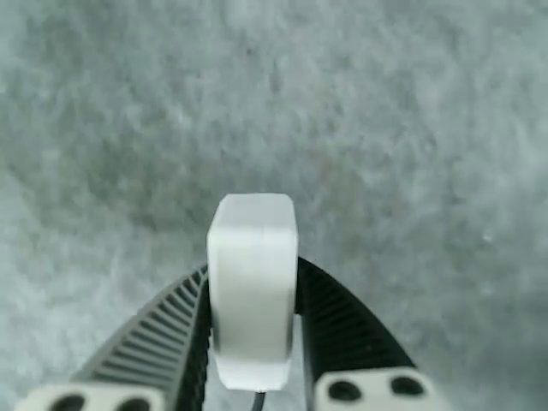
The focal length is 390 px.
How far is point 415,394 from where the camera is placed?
73 millimetres

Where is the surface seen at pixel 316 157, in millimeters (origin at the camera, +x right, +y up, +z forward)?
(16, 14, 119)

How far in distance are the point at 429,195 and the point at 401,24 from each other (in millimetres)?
51

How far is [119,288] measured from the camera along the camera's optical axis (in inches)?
5.43

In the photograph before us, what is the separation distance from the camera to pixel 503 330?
0.458ft

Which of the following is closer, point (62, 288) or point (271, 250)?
point (271, 250)

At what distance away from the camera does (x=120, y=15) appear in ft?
0.338

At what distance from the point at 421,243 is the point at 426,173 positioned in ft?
0.080

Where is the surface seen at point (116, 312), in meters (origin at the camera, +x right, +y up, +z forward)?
(-0.055, -0.040, 0.143)

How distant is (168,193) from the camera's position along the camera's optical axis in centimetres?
12.4

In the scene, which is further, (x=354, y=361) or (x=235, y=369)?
(x=235, y=369)

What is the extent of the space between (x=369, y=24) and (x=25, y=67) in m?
0.095

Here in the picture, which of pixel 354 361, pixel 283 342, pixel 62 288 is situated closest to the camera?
pixel 354 361

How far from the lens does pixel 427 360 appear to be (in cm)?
14.6

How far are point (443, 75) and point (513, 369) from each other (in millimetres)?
113

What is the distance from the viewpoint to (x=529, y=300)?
0.438 feet

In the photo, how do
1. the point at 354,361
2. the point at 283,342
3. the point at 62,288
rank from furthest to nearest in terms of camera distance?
the point at 62,288
the point at 283,342
the point at 354,361

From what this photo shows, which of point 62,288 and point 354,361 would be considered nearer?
point 354,361

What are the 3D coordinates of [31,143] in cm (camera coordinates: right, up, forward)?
(-7.1, 1.7, 11.8)

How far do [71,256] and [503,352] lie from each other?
158 millimetres

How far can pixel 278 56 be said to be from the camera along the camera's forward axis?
4.25 inches

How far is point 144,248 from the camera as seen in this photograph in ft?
0.431

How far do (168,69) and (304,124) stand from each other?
0.137 ft
